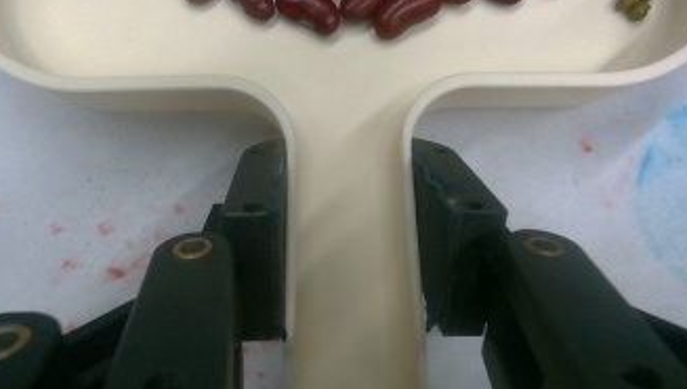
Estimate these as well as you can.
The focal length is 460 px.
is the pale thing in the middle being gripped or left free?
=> being gripped
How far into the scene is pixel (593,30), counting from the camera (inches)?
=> Approx. 4.4 inches
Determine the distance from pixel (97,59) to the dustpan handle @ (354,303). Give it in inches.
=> Approx. 3.2 inches
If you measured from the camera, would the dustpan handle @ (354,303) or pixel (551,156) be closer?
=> The dustpan handle @ (354,303)
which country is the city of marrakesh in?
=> marrakesh is in morocco.
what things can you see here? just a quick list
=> dark red beans, small green bits, cream tray with a handle, black gripper jaws, white surface with red specks
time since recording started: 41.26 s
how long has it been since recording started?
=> 41.26 s
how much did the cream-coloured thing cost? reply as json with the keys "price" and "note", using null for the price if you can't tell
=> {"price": null, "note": "can't tell the price from the photo"}
